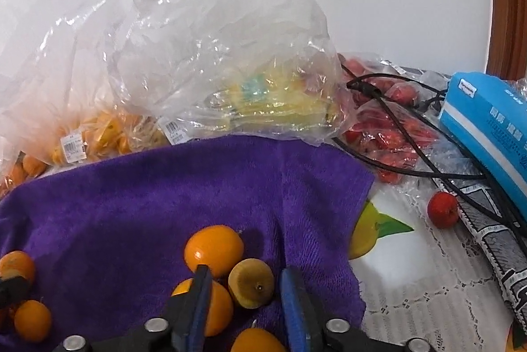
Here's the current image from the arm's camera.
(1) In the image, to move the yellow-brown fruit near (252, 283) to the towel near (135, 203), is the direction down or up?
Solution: up
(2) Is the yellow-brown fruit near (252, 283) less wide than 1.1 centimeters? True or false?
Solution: false
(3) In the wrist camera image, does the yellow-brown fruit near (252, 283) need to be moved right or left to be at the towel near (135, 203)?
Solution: left
